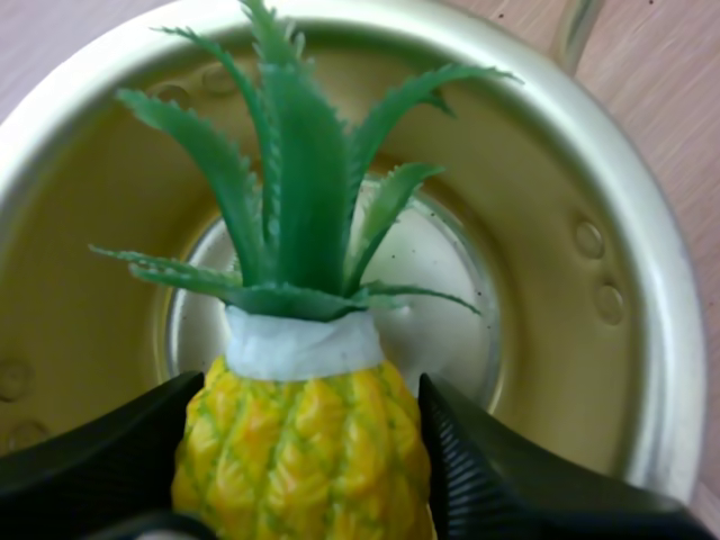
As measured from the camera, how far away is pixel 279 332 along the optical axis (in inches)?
3.33

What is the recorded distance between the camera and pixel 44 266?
4.30 inches

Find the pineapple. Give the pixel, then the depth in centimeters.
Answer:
(305,450), 7.5 centimeters

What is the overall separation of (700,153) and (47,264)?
212mm

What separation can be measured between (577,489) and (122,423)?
80mm

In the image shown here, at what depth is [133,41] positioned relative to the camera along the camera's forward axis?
0.094 m

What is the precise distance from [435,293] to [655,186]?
81mm

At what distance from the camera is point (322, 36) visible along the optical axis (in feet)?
0.309

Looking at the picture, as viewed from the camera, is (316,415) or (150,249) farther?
(150,249)

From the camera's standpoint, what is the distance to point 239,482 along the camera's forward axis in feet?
0.242

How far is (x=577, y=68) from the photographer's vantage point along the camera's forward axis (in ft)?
0.531

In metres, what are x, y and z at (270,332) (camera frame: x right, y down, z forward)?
(-0.018, 0.011, 0.085)

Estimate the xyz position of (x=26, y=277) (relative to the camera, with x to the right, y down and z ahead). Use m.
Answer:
(-0.082, 0.001, 0.105)

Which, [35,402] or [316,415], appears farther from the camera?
[35,402]

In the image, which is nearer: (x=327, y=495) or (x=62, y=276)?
(x=327, y=495)

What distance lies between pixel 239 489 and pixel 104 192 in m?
0.086

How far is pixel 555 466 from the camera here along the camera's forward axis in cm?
6.8

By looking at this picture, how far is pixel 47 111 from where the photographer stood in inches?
3.72
